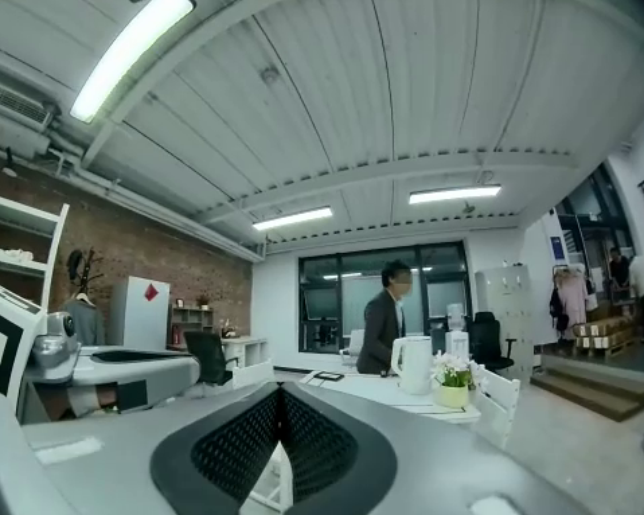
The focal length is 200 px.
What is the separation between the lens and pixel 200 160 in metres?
2.018

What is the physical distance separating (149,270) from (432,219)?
4797mm

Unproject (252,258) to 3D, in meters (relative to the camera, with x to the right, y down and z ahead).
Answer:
(-1.534, 0.008, 4.314)

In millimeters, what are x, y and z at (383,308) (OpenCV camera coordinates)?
(446, 353, 1413)

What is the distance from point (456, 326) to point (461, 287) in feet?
3.468

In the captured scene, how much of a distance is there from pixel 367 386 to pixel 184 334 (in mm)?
1972

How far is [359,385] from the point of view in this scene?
945mm

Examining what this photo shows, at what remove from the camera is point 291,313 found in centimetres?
418.0

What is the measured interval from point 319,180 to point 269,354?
3.583 m

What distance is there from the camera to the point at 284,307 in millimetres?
4253

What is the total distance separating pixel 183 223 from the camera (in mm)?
2609

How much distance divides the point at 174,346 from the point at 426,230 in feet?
15.470

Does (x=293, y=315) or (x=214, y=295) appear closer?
(x=214, y=295)

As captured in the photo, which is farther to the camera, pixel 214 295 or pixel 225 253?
pixel 225 253

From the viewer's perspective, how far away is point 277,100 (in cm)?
152.5

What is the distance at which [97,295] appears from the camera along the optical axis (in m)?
1.435

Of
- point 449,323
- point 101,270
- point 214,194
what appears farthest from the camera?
point 449,323

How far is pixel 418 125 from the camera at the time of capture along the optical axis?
182.9cm

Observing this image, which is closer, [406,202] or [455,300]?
[406,202]

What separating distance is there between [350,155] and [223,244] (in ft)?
8.465

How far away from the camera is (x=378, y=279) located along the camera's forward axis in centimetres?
424.3

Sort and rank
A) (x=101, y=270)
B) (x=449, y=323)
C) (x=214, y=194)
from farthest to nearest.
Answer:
(x=449, y=323)
(x=214, y=194)
(x=101, y=270)

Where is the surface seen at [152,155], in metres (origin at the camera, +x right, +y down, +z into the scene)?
(-1.845, -1.249, 1.746)
